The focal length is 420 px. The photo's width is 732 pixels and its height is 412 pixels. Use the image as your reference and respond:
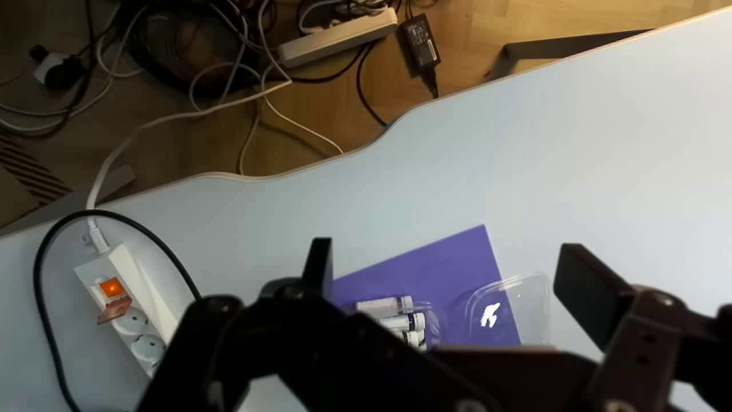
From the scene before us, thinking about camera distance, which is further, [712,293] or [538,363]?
[712,293]

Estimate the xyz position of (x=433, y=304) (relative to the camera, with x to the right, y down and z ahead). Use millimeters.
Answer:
(90, 133, 582)

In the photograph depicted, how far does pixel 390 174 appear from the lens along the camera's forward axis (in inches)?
20.31

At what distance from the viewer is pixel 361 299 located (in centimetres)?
56.4

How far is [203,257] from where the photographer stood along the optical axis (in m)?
0.520

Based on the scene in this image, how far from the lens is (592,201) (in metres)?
0.564

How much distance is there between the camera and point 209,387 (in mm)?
82

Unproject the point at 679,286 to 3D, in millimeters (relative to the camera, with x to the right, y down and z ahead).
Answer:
(460, 117, 622)

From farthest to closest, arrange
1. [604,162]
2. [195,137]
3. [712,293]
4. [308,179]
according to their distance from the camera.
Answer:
[195,137]
[712,293]
[604,162]
[308,179]

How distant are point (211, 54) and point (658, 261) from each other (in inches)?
42.48

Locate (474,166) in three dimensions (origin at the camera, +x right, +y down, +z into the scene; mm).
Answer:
(133, -52, 527)

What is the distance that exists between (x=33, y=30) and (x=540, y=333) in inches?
52.30

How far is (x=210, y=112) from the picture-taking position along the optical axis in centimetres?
112.2

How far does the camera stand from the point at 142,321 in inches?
19.72

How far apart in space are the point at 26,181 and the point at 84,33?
0.431 meters

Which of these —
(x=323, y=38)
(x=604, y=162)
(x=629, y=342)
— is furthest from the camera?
(x=323, y=38)

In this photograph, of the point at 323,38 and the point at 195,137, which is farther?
the point at 195,137

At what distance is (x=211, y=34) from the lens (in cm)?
108.9

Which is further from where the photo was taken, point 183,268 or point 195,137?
point 195,137

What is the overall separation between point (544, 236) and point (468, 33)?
802 mm

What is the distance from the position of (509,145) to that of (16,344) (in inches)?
26.20

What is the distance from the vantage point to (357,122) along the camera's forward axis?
3.876 feet

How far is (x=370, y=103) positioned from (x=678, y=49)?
762mm
